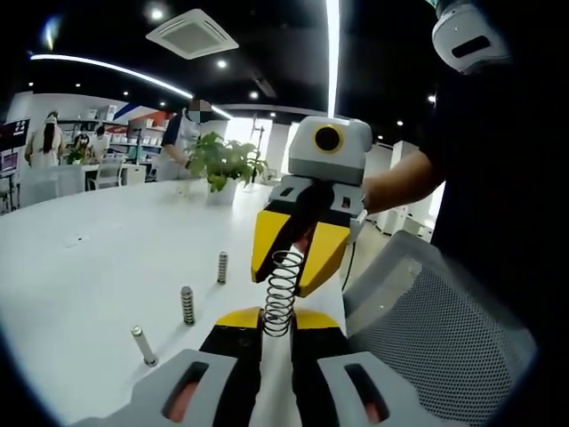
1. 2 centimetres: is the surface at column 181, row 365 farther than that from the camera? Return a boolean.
true
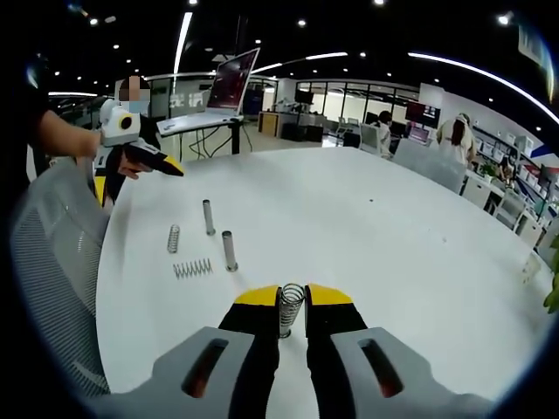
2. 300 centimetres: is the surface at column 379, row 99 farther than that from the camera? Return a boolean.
true
